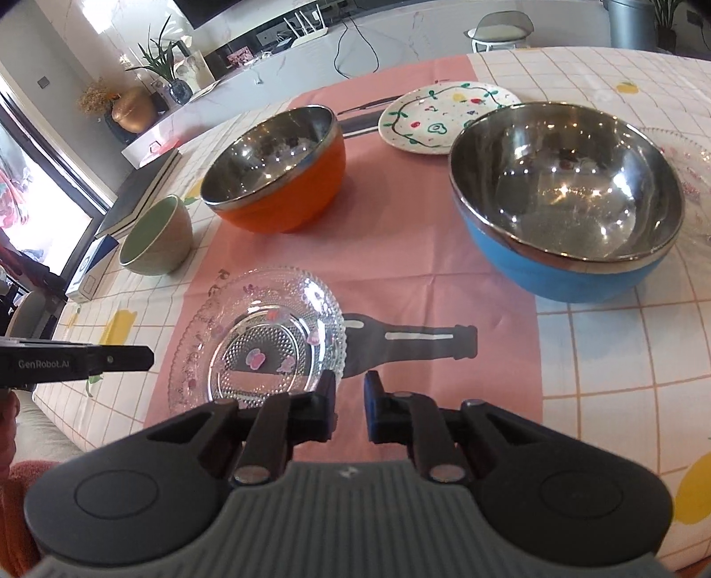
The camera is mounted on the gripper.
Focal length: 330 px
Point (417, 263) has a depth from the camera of 22 centimeters.
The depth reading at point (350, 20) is 123 centimeters.
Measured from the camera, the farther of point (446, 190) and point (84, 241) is point (84, 241).
